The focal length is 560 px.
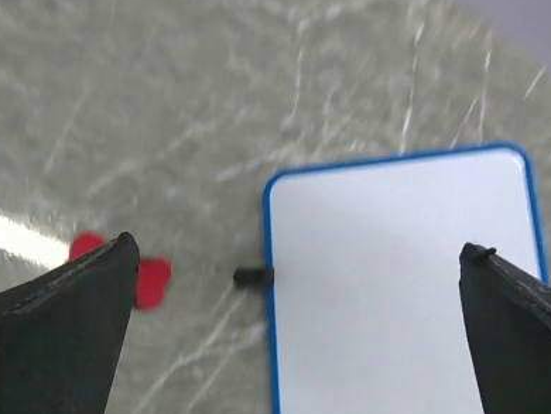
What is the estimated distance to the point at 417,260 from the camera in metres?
0.414

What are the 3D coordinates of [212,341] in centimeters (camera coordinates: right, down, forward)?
(-4.9, 10.5, 44.4)

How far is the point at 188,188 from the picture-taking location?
18.13 inches

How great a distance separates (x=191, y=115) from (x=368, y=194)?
16.4 cm

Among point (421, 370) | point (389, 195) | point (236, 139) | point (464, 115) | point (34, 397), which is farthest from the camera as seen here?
point (464, 115)

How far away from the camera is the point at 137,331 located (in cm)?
42.4

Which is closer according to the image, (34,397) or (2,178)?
(34,397)

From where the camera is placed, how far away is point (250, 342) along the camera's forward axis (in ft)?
1.494

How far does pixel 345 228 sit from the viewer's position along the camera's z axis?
0.436 metres

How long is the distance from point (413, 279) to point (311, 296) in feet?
0.263

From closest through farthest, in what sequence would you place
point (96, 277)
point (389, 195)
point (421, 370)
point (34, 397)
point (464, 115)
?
point (34, 397), point (96, 277), point (421, 370), point (389, 195), point (464, 115)

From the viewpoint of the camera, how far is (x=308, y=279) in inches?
17.27

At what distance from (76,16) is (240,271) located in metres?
0.245

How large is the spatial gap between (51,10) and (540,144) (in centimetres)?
53.6

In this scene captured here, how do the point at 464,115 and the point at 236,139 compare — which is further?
the point at 464,115

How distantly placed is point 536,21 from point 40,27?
52.6 centimetres

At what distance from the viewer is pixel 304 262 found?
442 millimetres

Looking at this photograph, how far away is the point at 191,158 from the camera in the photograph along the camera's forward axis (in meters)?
0.467

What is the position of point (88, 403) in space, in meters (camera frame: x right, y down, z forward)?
(-0.040, 0.042, 0.124)

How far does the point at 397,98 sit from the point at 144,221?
0.288 m

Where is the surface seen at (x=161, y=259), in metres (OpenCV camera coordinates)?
(-0.085, 0.039, 0.428)

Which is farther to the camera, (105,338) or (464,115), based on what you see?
(464,115)

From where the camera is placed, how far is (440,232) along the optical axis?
41.2 centimetres
